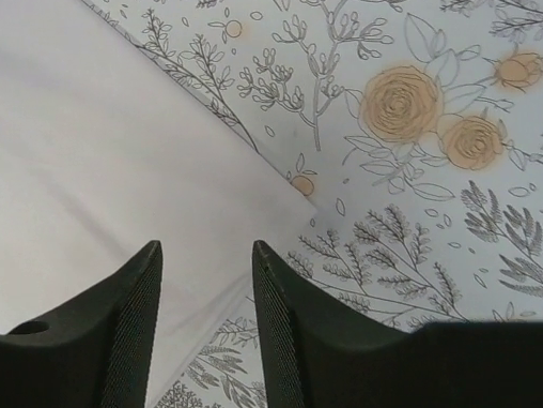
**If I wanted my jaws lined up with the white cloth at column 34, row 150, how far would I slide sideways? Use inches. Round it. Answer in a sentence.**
The left/right displacement of the white cloth at column 34, row 150 relative to the tool tip is 4 inches to the left.

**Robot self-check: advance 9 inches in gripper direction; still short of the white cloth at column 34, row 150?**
no

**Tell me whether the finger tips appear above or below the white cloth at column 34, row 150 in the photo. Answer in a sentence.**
The finger tips appear below the white cloth at column 34, row 150 in the photo.

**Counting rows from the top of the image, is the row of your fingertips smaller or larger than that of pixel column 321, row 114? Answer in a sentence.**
The row number is larger for the fingertips.

